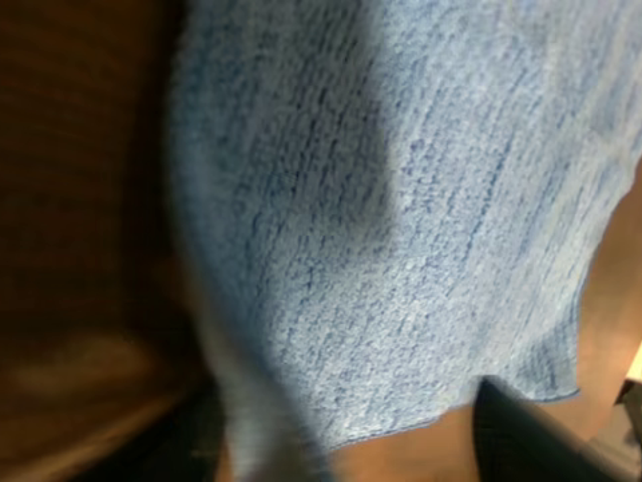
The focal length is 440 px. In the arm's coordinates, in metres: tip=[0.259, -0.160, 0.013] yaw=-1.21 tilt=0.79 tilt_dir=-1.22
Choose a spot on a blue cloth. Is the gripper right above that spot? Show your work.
Blue cloth: at (411, 135)
Where the gripper would land: (267, 340)
Error right in the image ≈ 0.051 m
Error up in the image ≈ 0.046 m
Image right, in the arm's axes = (cos(yaw), sin(yaw)) = (cos(-1.21), sin(-1.21)) = (0.353, -0.936)
Image up, in the arm's axes = (-sin(yaw), cos(yaw)) = (0.936, 0.353)
Move = error right * image right + error up * image up = 0.051 * (0.353, -0.936) + 0.046 * (0.936, 0.353) = (0.061, -0.031) m
Goal = tip + move = (0.259, -0.160) + (0.061, -0.031) = (0.320, -0.191) m
Length of the move = sqrt(0.061^2 + (-0.031)^2) = 0.068 m
Lined up (within 0.02 m)? 0.068 >= 0.02, so no
